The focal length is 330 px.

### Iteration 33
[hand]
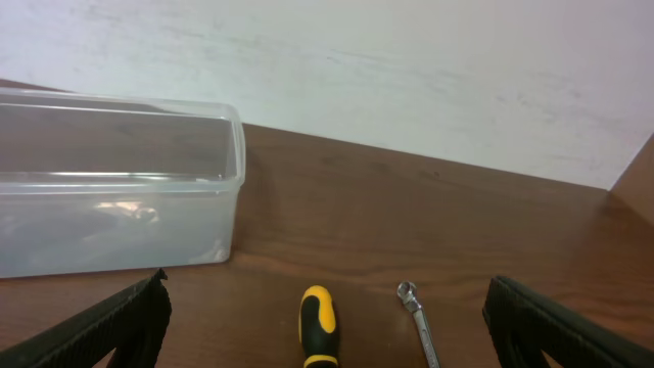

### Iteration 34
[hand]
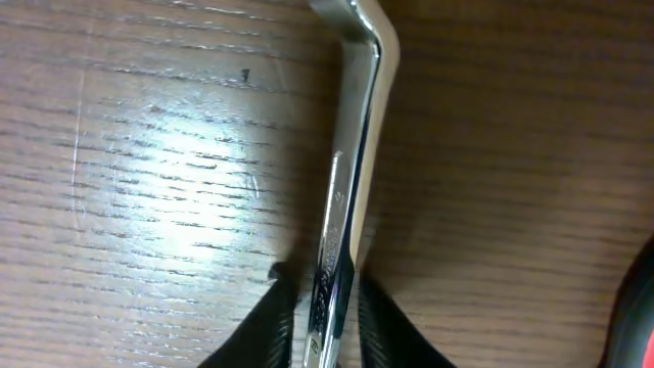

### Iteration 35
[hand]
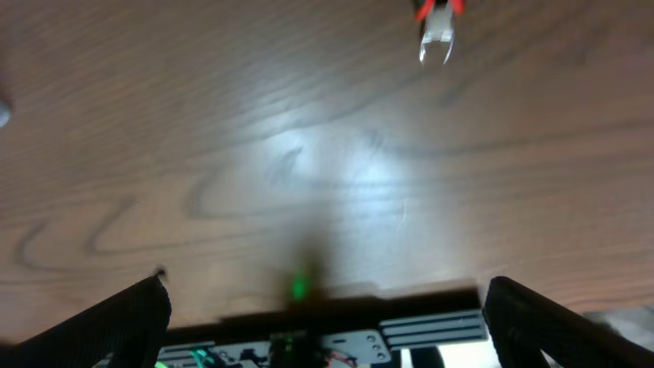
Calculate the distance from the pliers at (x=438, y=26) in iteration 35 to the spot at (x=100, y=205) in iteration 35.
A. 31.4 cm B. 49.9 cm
A. 31.4 cm
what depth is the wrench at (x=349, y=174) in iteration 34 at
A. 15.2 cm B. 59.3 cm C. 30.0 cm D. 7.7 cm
D. 7.7 cm
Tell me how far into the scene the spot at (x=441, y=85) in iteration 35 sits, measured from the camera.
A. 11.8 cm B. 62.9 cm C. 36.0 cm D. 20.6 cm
D. 20.6 cm
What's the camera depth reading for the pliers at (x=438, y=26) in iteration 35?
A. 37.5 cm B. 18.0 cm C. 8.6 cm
B. 18.0 cm
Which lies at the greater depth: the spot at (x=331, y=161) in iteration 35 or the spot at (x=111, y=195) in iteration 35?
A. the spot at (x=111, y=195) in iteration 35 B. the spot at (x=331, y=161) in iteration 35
A. the spot at (x=111, y=195) in iteration 35
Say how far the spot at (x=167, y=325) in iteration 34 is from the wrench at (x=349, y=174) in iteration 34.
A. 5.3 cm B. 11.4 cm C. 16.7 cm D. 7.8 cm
D. 7.8 cm
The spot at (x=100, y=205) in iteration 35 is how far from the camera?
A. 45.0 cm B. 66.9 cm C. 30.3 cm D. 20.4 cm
C. 30.3 cm
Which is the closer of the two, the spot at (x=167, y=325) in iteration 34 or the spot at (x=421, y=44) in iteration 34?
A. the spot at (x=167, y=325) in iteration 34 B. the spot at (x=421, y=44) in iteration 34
B. the spot at (x=421, y=44) in iteration 34
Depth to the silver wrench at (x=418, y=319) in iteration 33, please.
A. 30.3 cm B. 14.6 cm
A. 30.3 cm
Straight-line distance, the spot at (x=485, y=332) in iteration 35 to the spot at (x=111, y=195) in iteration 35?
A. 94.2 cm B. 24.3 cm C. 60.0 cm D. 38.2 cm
D. 38.2 cm
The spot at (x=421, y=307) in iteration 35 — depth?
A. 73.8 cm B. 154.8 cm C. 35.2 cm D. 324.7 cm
C. 35.2 cm
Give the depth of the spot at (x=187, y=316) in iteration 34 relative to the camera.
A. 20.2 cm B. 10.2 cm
B. 10.2 cm
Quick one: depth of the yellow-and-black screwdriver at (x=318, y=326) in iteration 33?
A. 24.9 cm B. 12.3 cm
A. 24.9 cm
